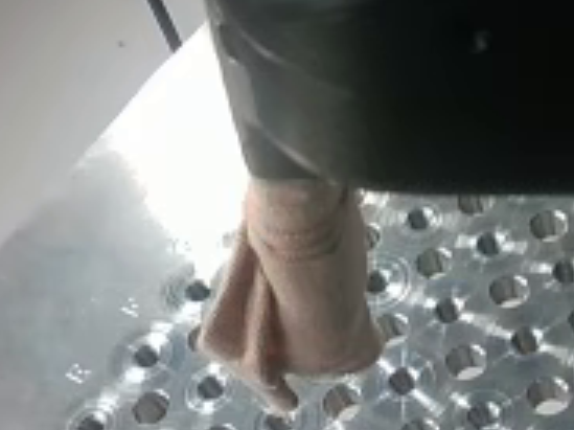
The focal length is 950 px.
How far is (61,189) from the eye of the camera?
0.898ft

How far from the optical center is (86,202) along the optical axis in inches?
10.54

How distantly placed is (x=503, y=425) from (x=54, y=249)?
0.426ft

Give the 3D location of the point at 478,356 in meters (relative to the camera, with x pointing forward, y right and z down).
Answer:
(0.202, 0.041, 0.031)

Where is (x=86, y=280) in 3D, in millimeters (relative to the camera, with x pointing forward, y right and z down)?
(250, -50, 17)

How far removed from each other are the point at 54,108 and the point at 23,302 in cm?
122.1

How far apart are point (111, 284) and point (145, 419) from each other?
42mm

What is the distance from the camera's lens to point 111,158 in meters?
0.276

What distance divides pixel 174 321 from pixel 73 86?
4.158 feet

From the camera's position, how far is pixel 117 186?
0.881 ft

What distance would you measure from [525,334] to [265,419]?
2.35 inches

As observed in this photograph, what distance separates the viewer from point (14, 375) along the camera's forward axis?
0.238 metres

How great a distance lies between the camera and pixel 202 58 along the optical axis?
291mm

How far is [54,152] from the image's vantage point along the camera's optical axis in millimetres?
1376

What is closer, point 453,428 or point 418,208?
point 453,428

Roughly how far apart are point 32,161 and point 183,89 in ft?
3.721

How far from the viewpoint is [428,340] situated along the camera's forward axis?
0.207 meters

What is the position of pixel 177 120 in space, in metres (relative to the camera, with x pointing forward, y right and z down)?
(0.278, -0.030, -0.026)

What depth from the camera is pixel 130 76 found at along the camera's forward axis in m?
1.431
